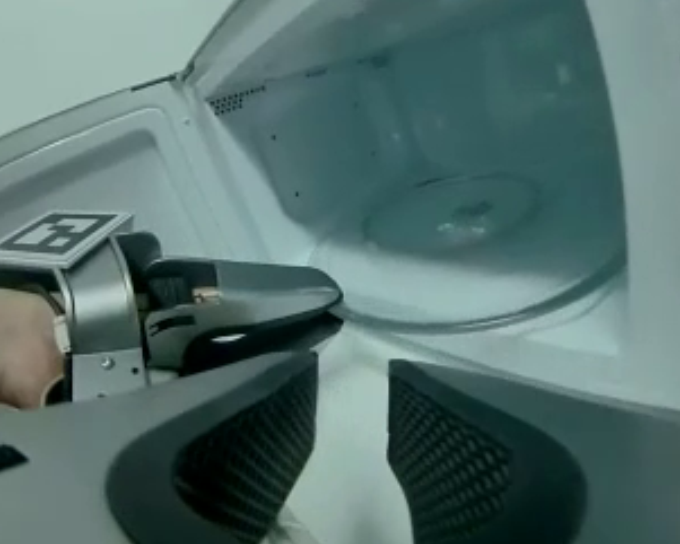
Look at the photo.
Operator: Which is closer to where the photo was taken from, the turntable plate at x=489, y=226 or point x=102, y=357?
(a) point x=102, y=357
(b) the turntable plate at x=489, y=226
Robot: (a)
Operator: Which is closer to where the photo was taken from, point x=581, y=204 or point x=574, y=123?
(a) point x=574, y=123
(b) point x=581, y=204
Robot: (b)
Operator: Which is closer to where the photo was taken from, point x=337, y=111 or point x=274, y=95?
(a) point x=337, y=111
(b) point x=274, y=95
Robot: (b)
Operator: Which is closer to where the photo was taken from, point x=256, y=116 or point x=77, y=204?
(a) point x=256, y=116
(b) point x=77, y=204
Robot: (b)
